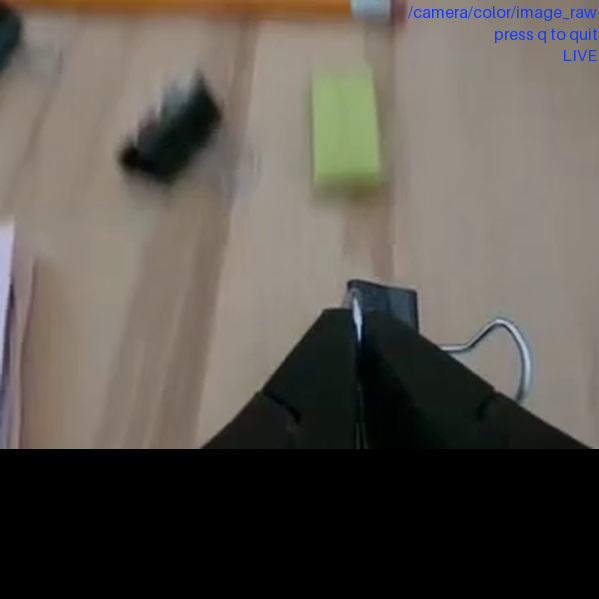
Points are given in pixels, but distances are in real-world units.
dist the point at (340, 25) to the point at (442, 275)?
4.0 inches
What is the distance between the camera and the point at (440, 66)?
8.5 inches
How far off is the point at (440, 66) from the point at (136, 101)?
4.0 inches
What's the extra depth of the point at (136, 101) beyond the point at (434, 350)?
5.4 inches
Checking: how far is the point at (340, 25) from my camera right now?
9.1 inches
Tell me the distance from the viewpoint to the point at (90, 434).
6.6 inches
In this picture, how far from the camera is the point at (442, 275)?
7.0 inches
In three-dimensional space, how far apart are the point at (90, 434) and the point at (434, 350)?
4.5 inches
